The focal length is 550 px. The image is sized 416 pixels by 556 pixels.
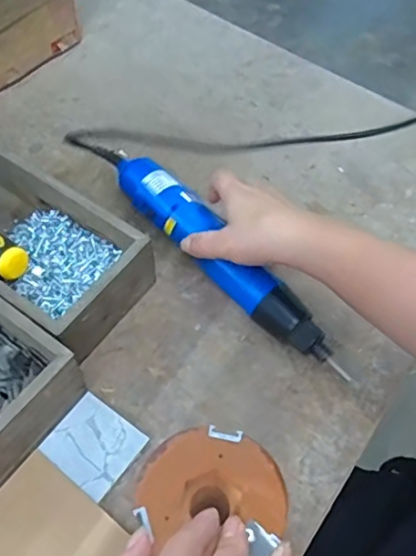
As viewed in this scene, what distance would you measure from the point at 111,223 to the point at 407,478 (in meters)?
0.331

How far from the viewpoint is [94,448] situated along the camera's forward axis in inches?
15.18

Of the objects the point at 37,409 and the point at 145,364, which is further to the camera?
the point at 145,364

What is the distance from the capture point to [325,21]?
5.693 feet

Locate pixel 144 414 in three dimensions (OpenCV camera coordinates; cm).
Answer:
(-4.6, 10.0, 41.1)

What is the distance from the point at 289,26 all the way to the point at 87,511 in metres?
1.679

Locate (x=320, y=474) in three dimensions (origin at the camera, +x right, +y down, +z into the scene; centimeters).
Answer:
(8.0, 13.8, 39.1)

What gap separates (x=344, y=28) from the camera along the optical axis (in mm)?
1725

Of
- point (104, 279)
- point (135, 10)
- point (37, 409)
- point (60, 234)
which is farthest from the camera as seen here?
point (135, 10)

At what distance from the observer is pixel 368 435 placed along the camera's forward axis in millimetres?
406

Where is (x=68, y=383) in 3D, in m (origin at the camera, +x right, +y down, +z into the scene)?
(-0.090, 0.069, 0.365)

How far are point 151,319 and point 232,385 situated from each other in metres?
0.085

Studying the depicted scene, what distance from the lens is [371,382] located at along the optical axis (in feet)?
1.403

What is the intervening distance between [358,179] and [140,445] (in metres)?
0.324

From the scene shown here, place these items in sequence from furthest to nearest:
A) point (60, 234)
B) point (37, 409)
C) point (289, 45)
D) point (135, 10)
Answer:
point (289, 45), point (135, 10), point (60, 234), point (37, 409)

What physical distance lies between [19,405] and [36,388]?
14mm

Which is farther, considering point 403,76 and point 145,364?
point 403,76

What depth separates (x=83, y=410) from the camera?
0.399m

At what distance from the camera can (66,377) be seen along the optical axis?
36.0 cm

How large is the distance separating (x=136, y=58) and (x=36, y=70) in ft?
0.363

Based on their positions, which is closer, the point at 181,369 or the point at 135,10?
the point at 181,369

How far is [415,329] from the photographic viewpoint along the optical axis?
34.6 centimetres

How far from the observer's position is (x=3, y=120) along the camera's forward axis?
1.860 feet
